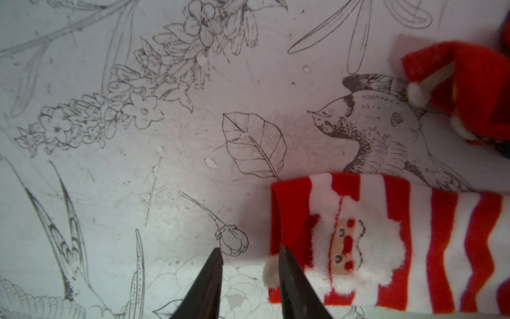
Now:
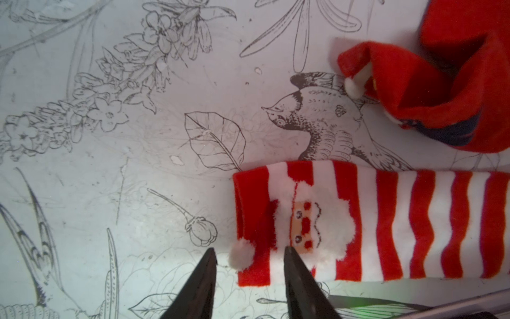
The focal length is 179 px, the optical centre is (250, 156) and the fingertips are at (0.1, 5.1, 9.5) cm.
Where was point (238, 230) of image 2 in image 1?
[272, 243]
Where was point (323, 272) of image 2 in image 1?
[363, 296]
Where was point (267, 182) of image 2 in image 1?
[309, 194]
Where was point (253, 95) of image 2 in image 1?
[299, 96]
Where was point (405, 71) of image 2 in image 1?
[498, 78]
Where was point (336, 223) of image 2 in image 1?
[382, 245]
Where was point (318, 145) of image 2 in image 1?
[367, 156]
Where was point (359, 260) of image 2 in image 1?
[405, 288]
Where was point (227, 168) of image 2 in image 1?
[264, 175]
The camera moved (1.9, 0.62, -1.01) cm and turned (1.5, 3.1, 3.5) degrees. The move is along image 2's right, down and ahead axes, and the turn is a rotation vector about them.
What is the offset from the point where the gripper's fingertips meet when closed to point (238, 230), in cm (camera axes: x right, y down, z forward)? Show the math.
Match in image 1: (272, 243)
Lens distortion: small
With the camera's turn undone = (272, 243) rotated by (-1.5, -3.1, -3.5) degrees = (268, 247)
Disparity in x = 268 - 238 = 30 px
Pixels from centre = 268 - 250 = 18 px
Depth = (focal length · move right - pixels from centre · move ahead) / disparity = (179 · 1.9 - 18 · (-1.01)) / 30 = (340.1 - (-18.18)) / 30 = 358.28 / 30 = 11.9 cm
Right of the camera ≈ -0.8 cm
Down from the camera ≈ 4.6 cm
From the fingertips = (right, down, depth) - fingertips = (-0.8, 4.6, 11.9) - (0.1, 5.1, 9.5) = (-0.9, -0.5, 2.4) cm
Would the fingertips close on that exact spot? no
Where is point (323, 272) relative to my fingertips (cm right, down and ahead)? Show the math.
Match in image 1: (363, 296)
Lens distortion: small
With the camera's turn undone = (363, 296) rotated by (-1.5, -3.1, -3.5) degrees = (360, 292)
Disparity in x = 360 - 323 = 37 px
Pixels from centre = 360 - 250 = 110 px
Depth = (focal length · move right - pixels from centre · move ahead) / disparity = (179 · 1.9 - 110 · (-1.01)) / 37 = (340.1 - (-111.1)) / 37 = 451.2 / 37 = 12.2 cm
Right of the camera ≈ 5.0 cm
Down from the camera ≈ 7.3 cm
From the fingertips = (right, down, depth) - fingertips = (5.0, 7.3, 12.2) - (0.1, 5.1, 9.5) = (4.9, 2.2, 2.7) cm
Would the fingertips close on that exact spot? no
